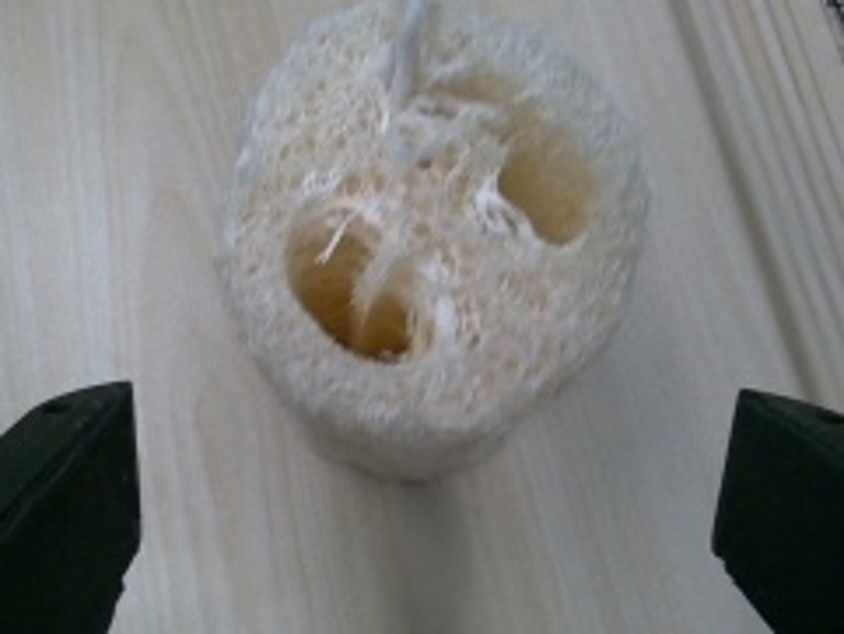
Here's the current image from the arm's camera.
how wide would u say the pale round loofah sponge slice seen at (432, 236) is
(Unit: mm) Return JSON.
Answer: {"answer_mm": 59}
